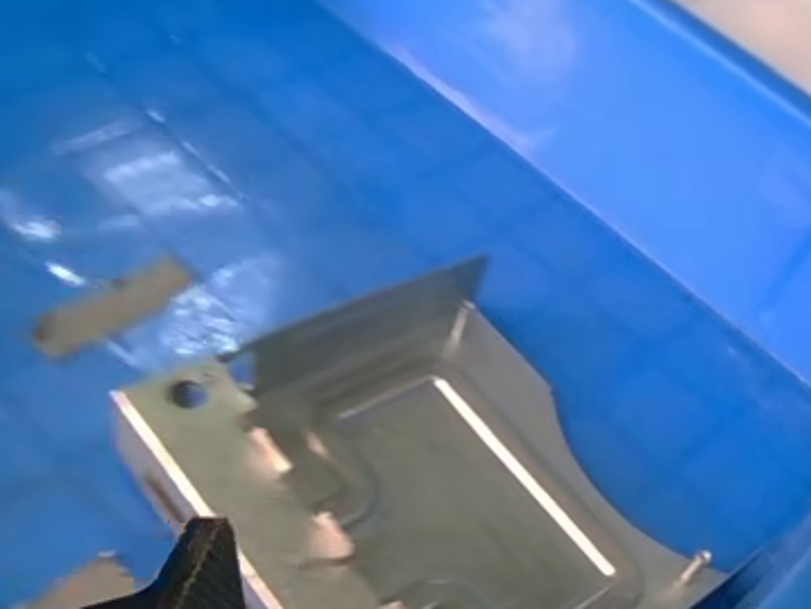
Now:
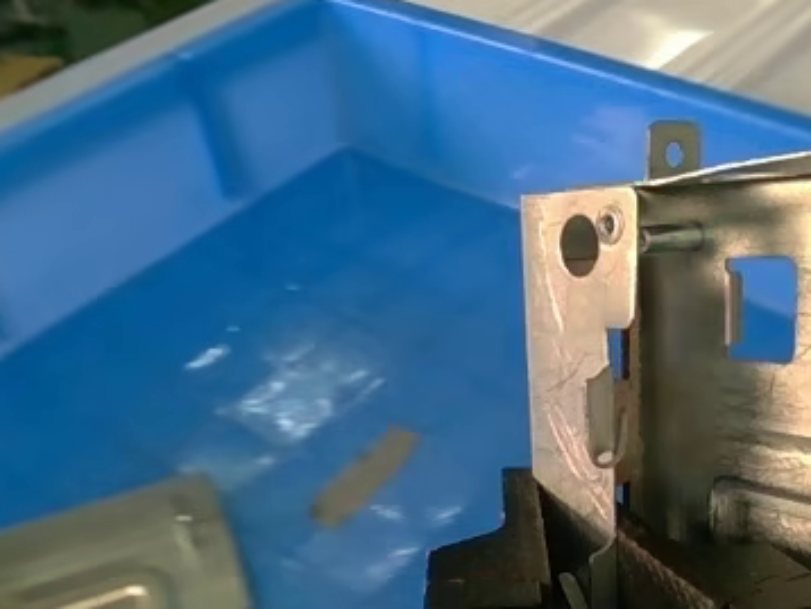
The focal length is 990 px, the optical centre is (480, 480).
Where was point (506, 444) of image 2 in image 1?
[293, 312]
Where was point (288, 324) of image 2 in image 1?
[76, 105]
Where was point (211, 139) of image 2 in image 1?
out of view
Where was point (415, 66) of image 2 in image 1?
out of view
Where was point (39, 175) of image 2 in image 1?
out of view
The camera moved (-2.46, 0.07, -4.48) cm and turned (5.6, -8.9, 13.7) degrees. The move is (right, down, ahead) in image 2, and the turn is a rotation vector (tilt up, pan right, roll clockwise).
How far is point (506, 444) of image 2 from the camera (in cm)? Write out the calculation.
Match in image 1: (293, 312)
Lens distortion: small
Corrected for the turn = (293, 312) rotated by (-5.6, 8.9, -13.7) degrees = (427, 441)
Parallax in x = 427 - 506 = -79 px
Pixels from centre = 427 - 480 = -53 px
Depth = (focal length * move right - pixels from centre * move ahead) / parallax = (990 * (-2.46) - (-53) * (-4.48)) / (-79) = (-2435.4 - 237.44) / (-79) = -2672.84 / (-79) = 33.8 cm
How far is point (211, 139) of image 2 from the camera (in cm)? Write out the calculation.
Match in image 1: out of view, so can't triangulate
Depth by eye ~ 41.1 cm
